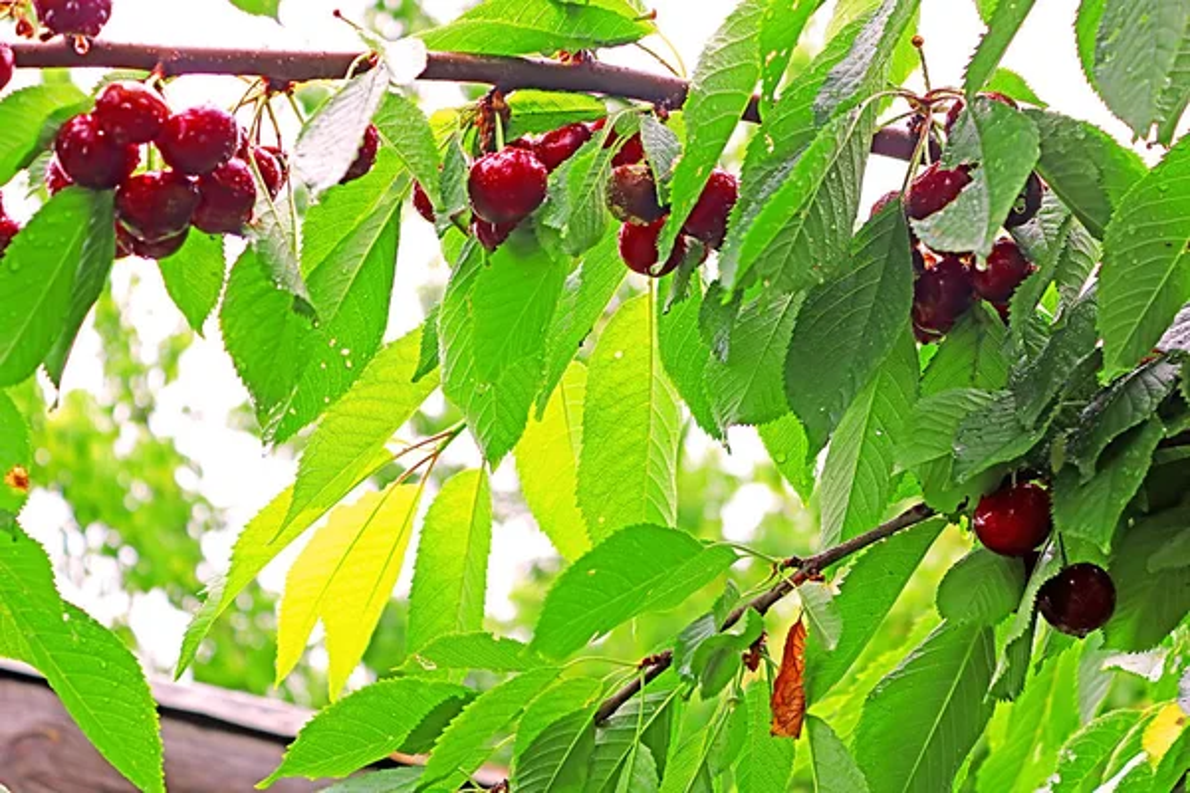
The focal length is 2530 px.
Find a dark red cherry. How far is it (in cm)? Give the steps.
Position in the image: (94, 155)
Edge pixels: (58, 131), (129, 175)
Apparent size = √((129 − 58)² + (175 − 131)²) = 84 px
Real size ≈ 2.1 cm
Depth = focal length × real size / apparent size = 2530 × 2.1 / 84 = 63.2 cm
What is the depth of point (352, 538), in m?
0.90
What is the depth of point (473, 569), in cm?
87.2
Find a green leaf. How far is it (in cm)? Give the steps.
Position in the image: (346, 290)
Edge pixels: (290, 437), (385, 151)
Apparent size = √((385 − 290)² + (437 − 151)²) = 301 px
Real size ≈ 8.9 cm
Depth = focal length × real size / apparent size = 2530 × 8.9 / 301 = 74.8 cm
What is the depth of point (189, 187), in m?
0.65
